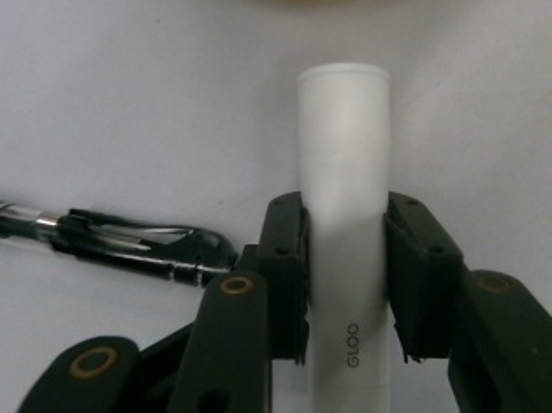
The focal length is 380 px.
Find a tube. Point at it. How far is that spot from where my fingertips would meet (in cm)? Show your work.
Where the fingertips would meet: pixel (337, 227), depth ≈ 11.4 cm
Tube: pixel (345, 167), depth ≈ 7.9 cm
Ahead = object depth - fingertip depth = 7.9 - 11.4 = -3.5 cm
Right of the fingertips ≈ -0.1 cm
Down from the fingertips ≈ -1.5 cm
Straight-line distance = sqrt(ahead^2 + right^2 + down^2) = sqrt((-3.5)^2 + (-0.1)^2 + (-1.5)^2) = 3.8 cm
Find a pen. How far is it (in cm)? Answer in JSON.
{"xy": [123, 243], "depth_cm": 10.3}
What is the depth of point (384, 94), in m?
0.08
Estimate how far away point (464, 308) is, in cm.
6.6
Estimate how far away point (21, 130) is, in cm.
11.4
